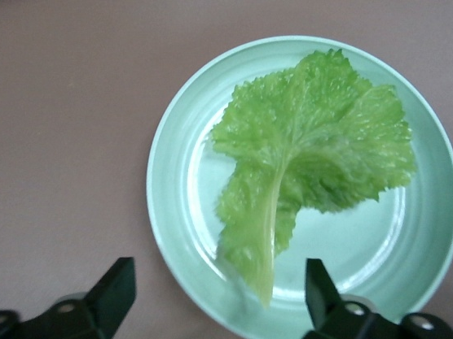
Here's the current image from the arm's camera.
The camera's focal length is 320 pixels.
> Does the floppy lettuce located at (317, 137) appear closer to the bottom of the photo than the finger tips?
No.
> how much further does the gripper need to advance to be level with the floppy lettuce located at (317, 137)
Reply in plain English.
Moving straight along its axis, the tool tip reaches the level of the floppy lettuce after 4.6 centimetres.
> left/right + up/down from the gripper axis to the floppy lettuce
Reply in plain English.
Along its own axes, the gripper should go toward the floppy lettuce by 6.0 centimetres to the right and 7.3 centimetres up.
